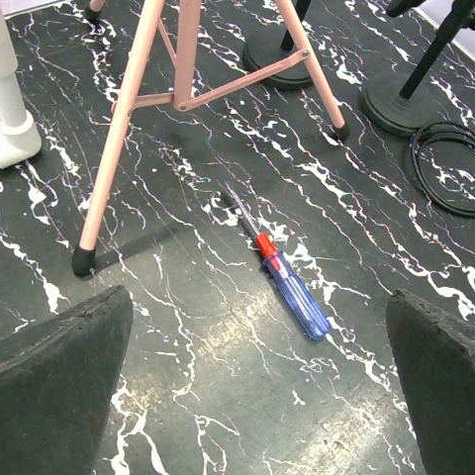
Prompt: Tell me: does a rightward step of the gripper take it toward the tripod leg at (104, 180)?
a: No
b: Yes
Response: a

Prompt: To head to the screwdriver at (311, 317), should the tripod leg at (104, 180) move down or up in the image?
a: up
b: down
Response: b

Prompt: Lateral alignment with the screwdriver at (311, 317): which direction should the gripper move?
a: left
b: right
Response: b

